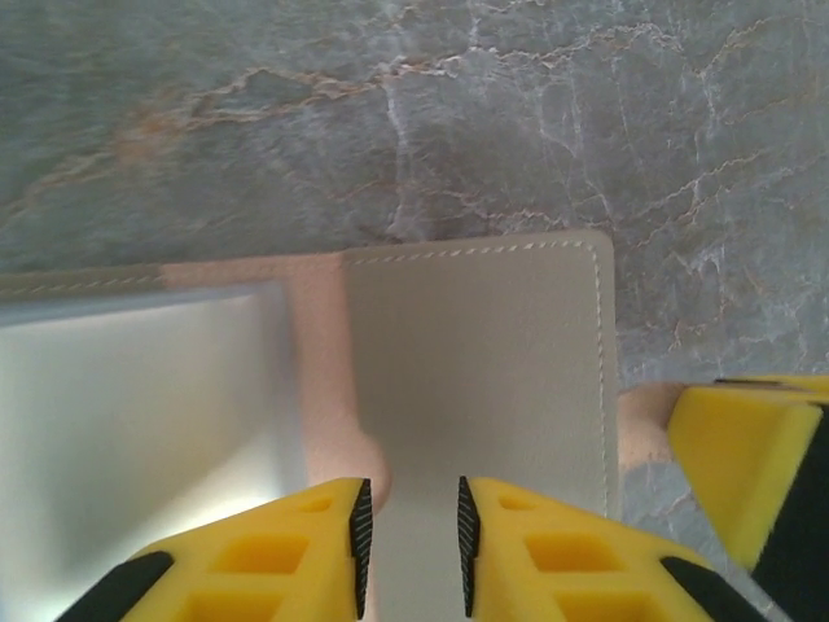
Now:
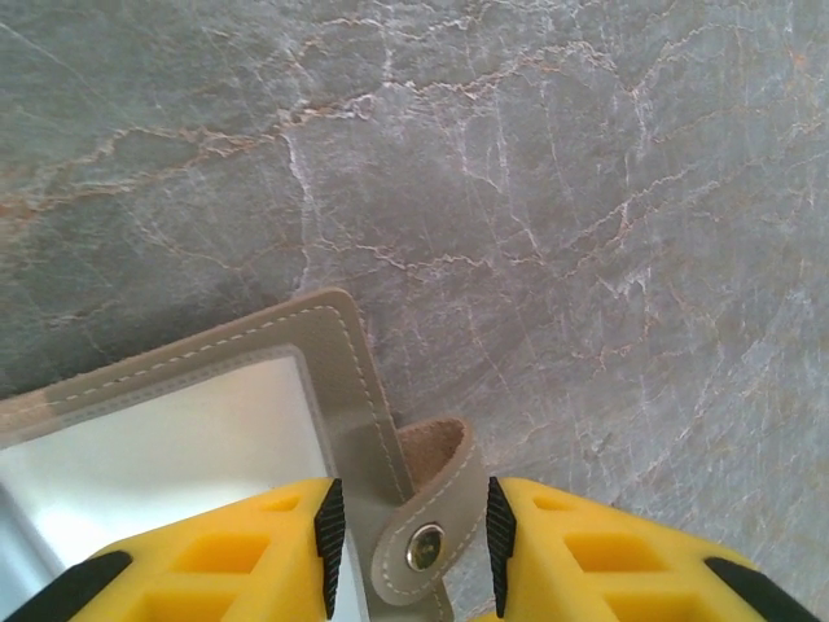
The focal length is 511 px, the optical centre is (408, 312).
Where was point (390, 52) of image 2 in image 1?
[476, 20]
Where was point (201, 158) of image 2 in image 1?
[314, 99]
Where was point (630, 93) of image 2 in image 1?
[697, 75]
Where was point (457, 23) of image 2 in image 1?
[535, 0]
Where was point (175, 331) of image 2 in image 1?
[285, 249]
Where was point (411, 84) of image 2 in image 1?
[494, 50]
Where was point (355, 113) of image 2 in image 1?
[445, 71]
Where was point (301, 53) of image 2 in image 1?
[400, 16]
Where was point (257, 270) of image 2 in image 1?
[357, 203]
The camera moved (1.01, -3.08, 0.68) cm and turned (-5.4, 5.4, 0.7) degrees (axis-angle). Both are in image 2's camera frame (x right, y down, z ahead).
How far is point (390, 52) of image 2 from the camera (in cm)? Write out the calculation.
Same point in image 1: (476, 20)
Lens distortion: small
With the camera's turn undone = (476, 20) rotated by (5.4, -5.4, -0.7) degrees = (426, -46)
Shift in y = -46 - 52 = -98 px
Pixels from centre = -46 - 312 = -358 px
Depth = (focal length * move down - pixels from centre * move ahead) / shift = (511 * (-3.08) - (-358) * 0.68) / (-98) = (-1573.88 - (-243.44)) / (-98) = -1330.44 / (-98) = 13.6 cm
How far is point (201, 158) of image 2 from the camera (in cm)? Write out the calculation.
Same point in image 1: (314, 99)
Lens distortion: small
With the camera's turn undone = (314, 99) rotated by (5.4, -5.4, -0.7) degrees = (254, 36)
Shift in y = 36 - 158 = -122 px
Pixels from centre = 36 - 312 = -276 px
Depth = (focal length * move down - pixels from centre * move ahead) / shift = (511 * (-3.08) - (-276) * 0.68) / (-122) = (-1573.88 - (-187.68)) / (-122) = -1386.2 / (-122) = 11.4 cm
